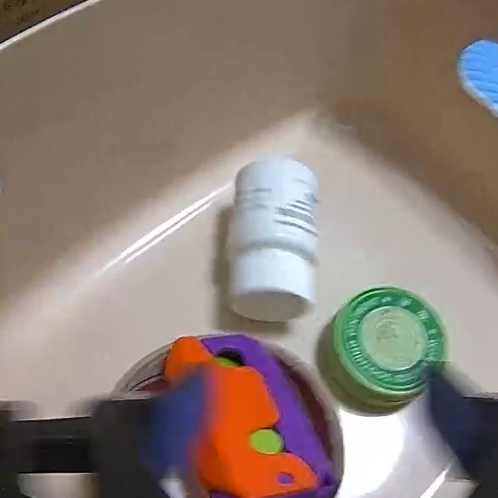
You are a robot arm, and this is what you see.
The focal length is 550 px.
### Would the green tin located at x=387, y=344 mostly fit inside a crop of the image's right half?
yes

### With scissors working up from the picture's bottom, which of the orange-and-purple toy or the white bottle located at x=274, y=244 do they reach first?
the orange-and-purple toy

